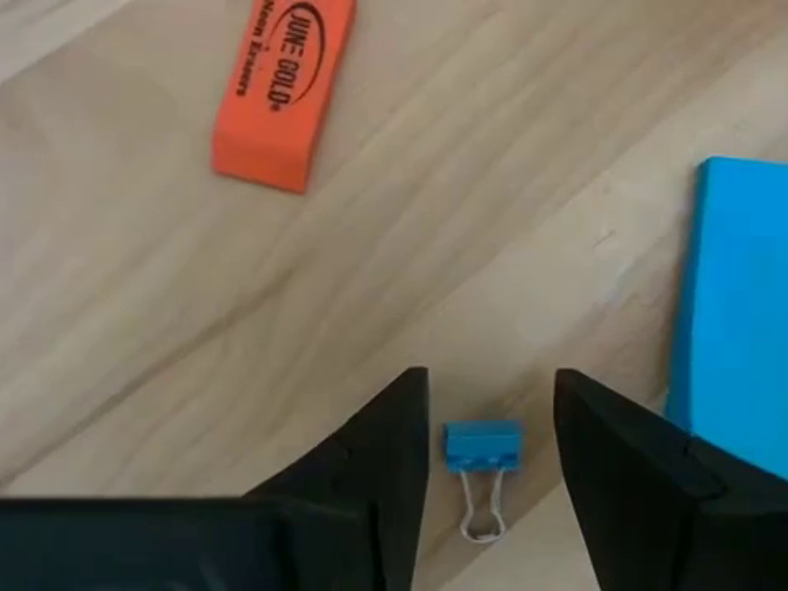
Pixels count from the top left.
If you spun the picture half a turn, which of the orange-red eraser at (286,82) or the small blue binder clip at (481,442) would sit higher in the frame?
the small blue binder clip

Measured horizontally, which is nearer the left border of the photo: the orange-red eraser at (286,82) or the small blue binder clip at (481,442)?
the orange-red eraser

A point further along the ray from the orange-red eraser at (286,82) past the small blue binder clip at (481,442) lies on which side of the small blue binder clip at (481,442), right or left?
right

